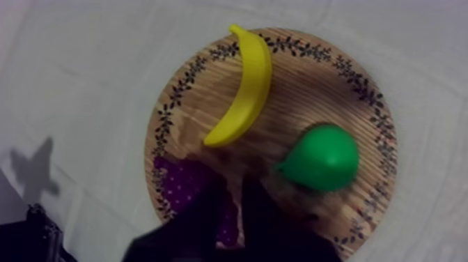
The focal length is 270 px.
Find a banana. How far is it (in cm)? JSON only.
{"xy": [241, 115], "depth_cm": 28.8}
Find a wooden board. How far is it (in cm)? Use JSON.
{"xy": [325, 92], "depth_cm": 29.5}
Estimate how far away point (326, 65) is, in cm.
29.3
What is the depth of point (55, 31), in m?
0.43
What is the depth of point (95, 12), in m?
0.40
